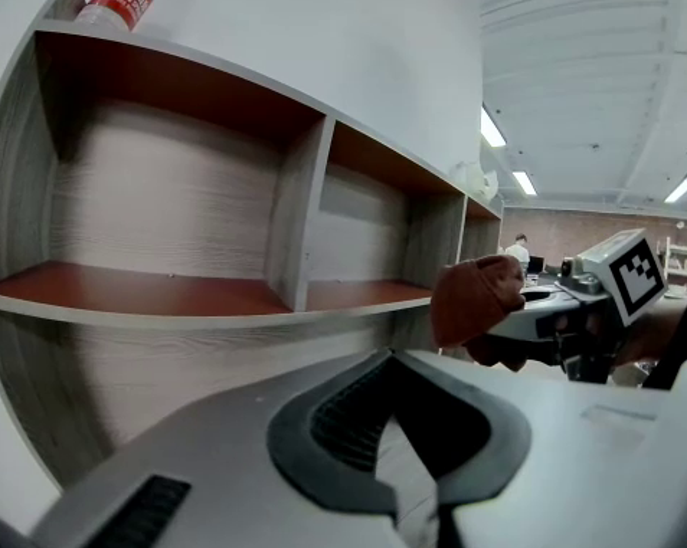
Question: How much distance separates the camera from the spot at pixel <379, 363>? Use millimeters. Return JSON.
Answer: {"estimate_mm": 100}

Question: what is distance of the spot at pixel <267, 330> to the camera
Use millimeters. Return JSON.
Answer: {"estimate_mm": 347}

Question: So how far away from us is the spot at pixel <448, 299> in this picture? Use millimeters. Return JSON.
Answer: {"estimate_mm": 180}

